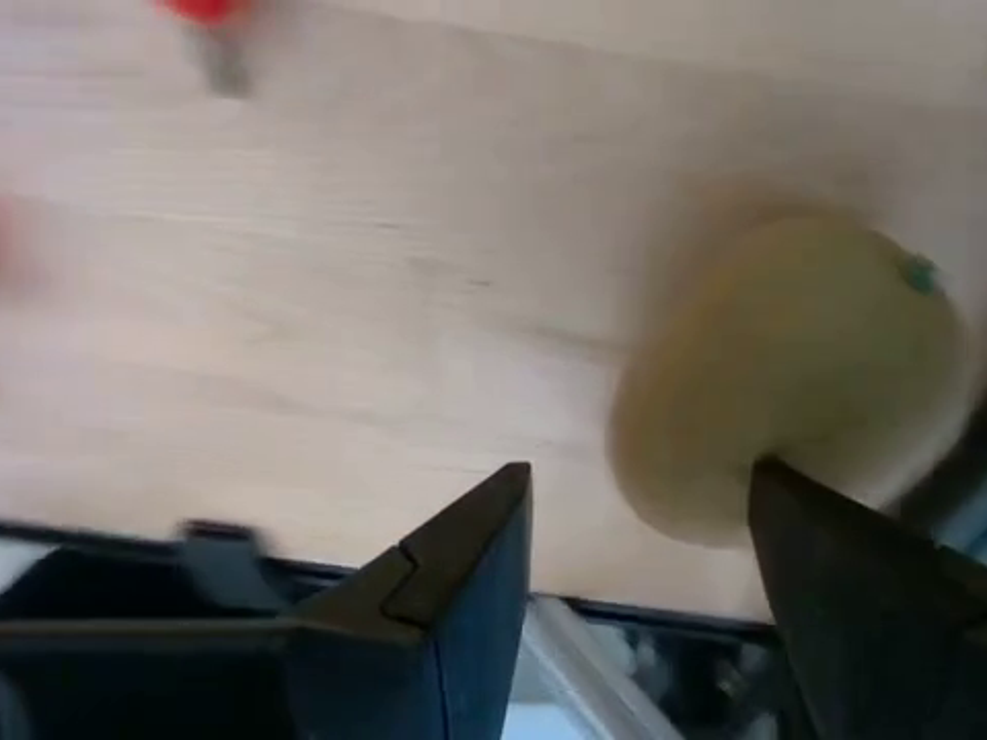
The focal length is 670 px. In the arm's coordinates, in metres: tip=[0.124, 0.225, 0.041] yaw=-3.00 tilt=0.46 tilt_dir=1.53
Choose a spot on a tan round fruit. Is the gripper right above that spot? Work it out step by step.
Tan round fruit: pixel (788, 381)
Where the gripper would land: (639, 451)
Error right in the image ≈ 0.021 m
Error up in the image ≈ 0.016 m
Image right, in the arm's axes = (cos(yaw), sin(yaw)) = (cos(-3.00), sin(-3.00)) = (-0.990, -0.141)
Image up, in the arm's axes = (-sin(yaw), cos(yaw)) = (0.141, -0.990)
Move = error right × image right + error up × image up = 0.021 × (-0.990, -0.141) + 0.016 × (0.141, -0.990) = (-0.019, -0.019) m
New position = tip + move = (0.124, 0.225) + (-0.019, -0.019) = (0.105, 0.206) m
Distance to move = √((-0.019)² + (-0.019)²) = 0.027 m
Lined up (within 0.02 m)? 0.027 ≥ 0.02, so no
